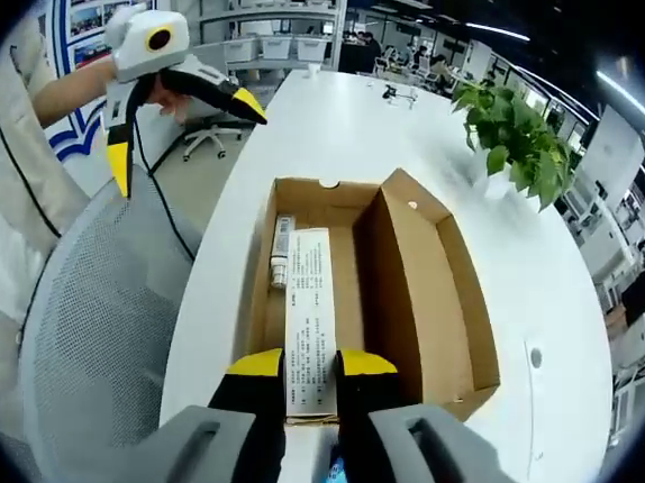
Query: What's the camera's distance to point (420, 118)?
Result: about 838 mm
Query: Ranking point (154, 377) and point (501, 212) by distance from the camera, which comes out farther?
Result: point (501, 212)
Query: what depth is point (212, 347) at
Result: about 248 mm
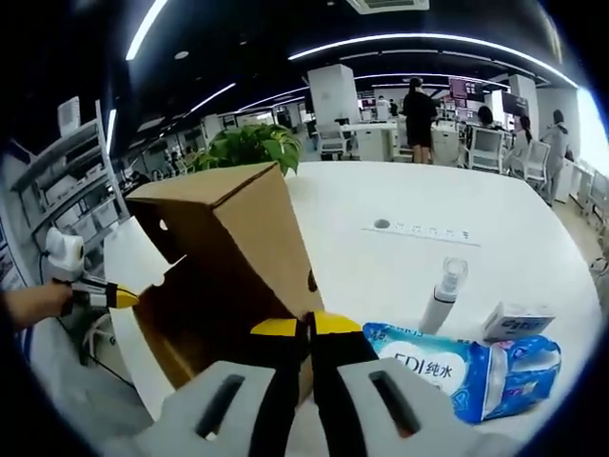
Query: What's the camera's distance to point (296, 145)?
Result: about 678 mm
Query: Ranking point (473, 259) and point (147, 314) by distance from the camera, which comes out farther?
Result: point (473, 259)
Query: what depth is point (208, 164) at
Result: about 599 mm
